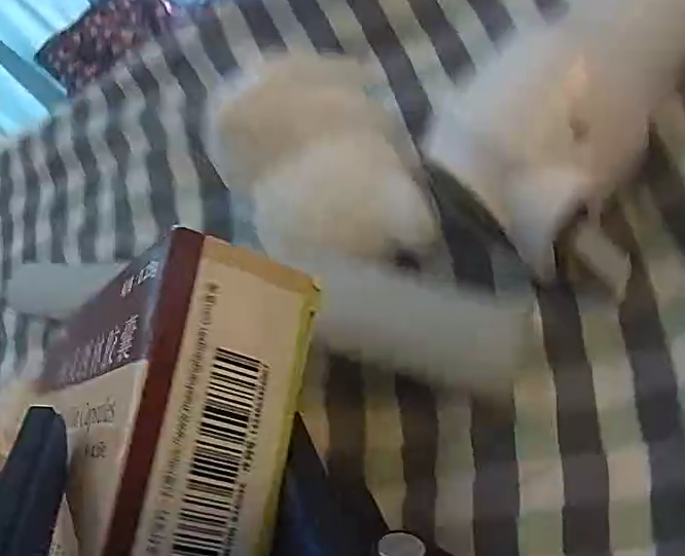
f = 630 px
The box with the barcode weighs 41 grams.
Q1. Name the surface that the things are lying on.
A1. A checked cloth

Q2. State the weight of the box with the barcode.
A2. The box with the barcode weighs 41 grams.

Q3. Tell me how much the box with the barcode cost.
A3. I can't tell the price of the box from the photo.

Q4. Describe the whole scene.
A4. A maroon and cream capsule box with a barcode on its side is in the foreground, near the dark jaws of a gripper. Behind it, blurry cream and white objects, some of them fluffy-looking, lie on a dark and light checked cloth. A dark patterned fabric and a pale blue area are visible in the top left corner.

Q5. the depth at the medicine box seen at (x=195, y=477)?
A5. about 9.2 centimetres

